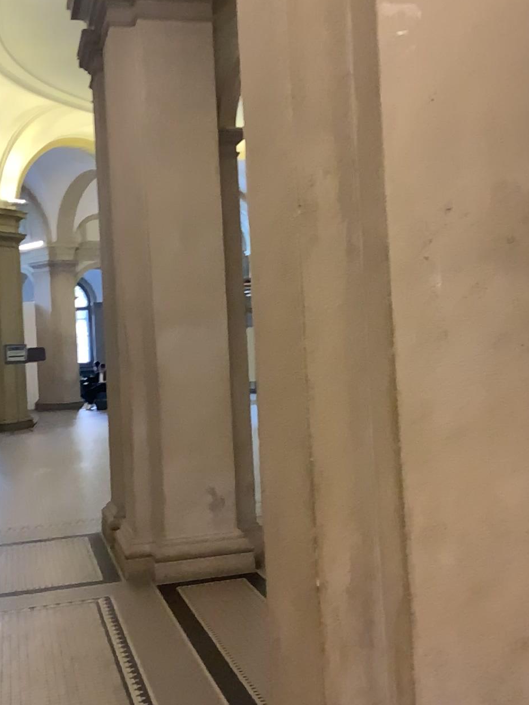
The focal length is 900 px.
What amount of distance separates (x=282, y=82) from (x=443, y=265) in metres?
0.69

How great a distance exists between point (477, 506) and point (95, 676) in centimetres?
271

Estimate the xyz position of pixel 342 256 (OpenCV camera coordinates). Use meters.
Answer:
(0.22, -0.27, 2.52)

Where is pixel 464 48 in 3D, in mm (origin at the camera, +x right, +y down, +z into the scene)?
(546, -829, 2420)

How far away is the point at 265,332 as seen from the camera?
2.70 meters

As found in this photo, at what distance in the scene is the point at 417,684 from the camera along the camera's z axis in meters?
2.39

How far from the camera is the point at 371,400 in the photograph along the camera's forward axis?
8.07ft

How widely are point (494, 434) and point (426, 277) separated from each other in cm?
47

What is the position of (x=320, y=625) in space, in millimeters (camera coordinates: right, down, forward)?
(158, 769, 2567)

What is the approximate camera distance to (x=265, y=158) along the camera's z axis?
103 inches

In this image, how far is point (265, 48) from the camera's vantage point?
2.54 m

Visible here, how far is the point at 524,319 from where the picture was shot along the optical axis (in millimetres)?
2471

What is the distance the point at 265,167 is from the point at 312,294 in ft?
1.33

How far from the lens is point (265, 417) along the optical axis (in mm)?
2799

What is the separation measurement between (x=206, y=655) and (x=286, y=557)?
7.19ft

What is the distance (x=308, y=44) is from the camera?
2498 millimetres

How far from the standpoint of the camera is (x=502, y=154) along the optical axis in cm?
245
